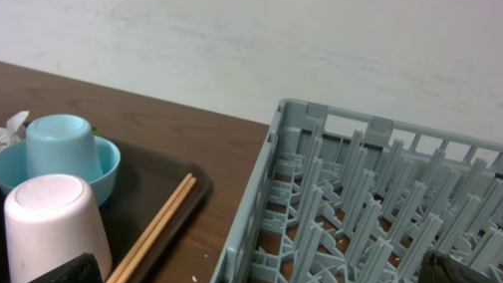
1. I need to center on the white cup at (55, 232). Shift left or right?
left
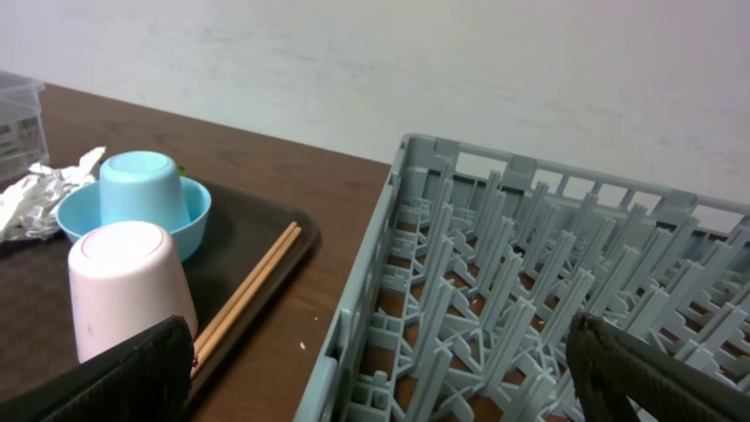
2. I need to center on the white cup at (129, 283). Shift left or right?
left
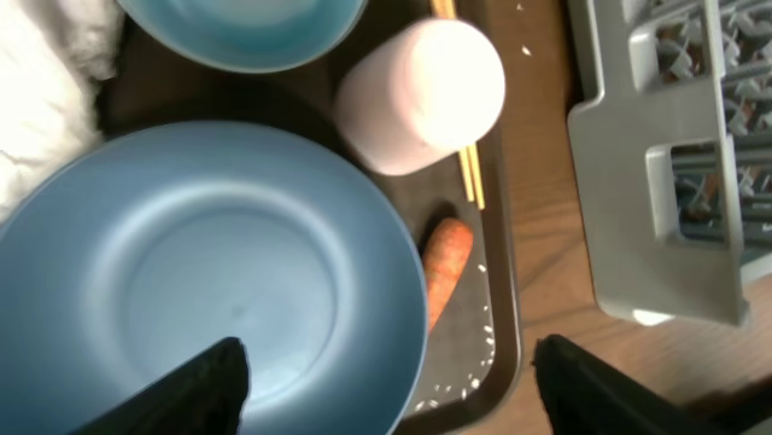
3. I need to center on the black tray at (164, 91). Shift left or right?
left
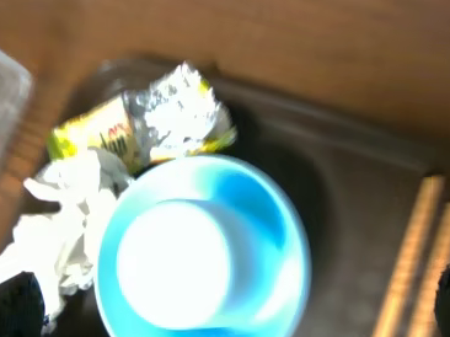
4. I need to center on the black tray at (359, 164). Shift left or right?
right
